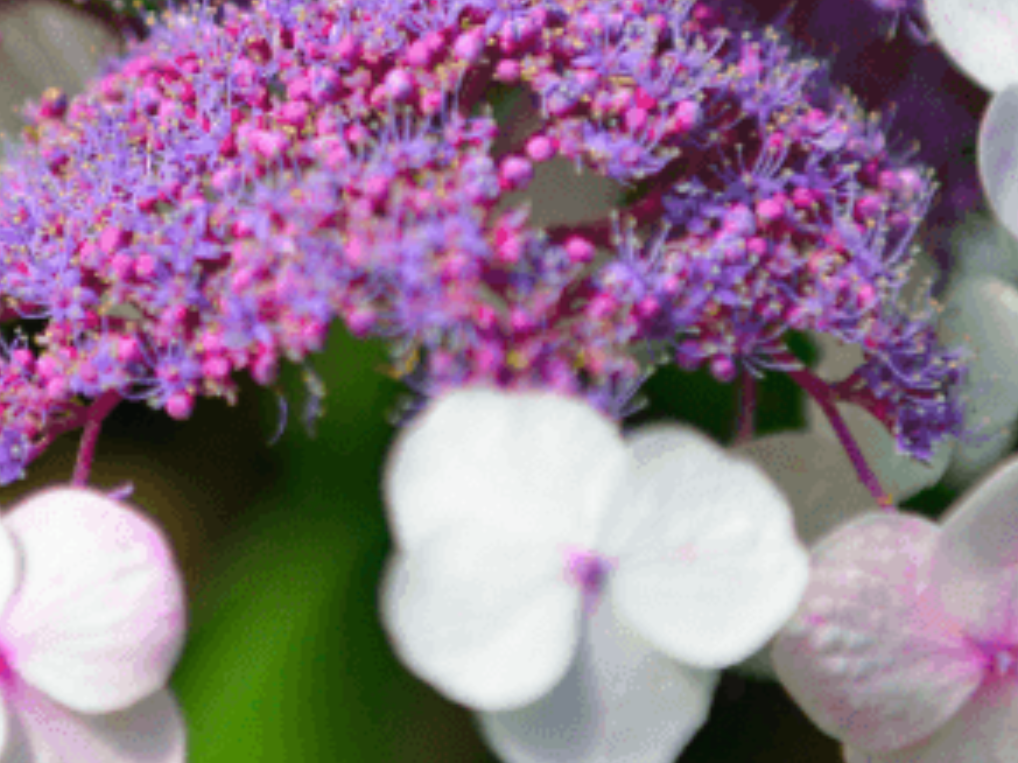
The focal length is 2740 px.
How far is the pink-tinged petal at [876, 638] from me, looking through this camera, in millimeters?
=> 188
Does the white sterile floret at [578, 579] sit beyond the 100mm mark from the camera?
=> yes
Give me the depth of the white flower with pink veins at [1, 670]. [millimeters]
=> 189
